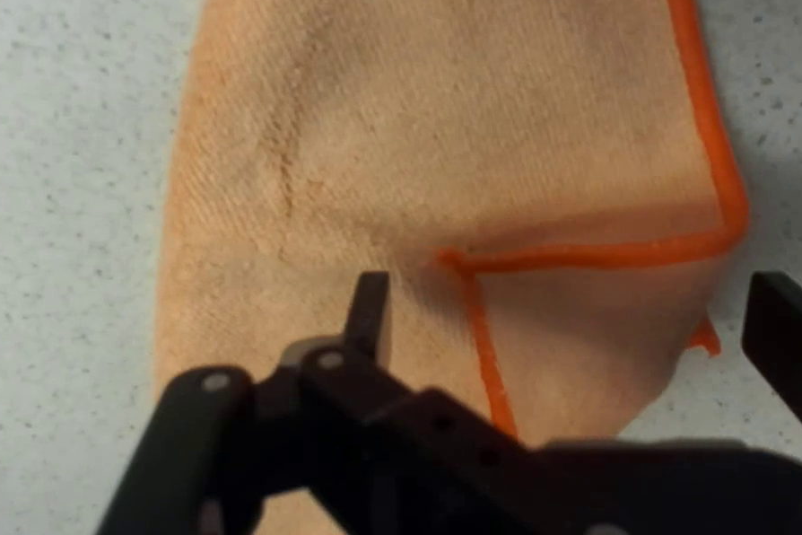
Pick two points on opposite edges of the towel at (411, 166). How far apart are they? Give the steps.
Physical size ~ 15.5 cm
Opposite edges: (171, 166), (735, 166)
Size in pixels = 735 - 171 = 564 px
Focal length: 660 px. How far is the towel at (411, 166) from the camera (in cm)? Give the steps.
Depth = focal length * physical size / size in pixels = 660 * 15.5 / 564 = 18.1 cm
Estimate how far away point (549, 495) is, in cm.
7.6
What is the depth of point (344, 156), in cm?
17.7
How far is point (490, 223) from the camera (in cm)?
19.0
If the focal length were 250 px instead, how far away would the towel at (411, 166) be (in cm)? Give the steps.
Depth = focal length * physical size / size in pixels = 250 * 15.5 / 564 = 6.9 cm
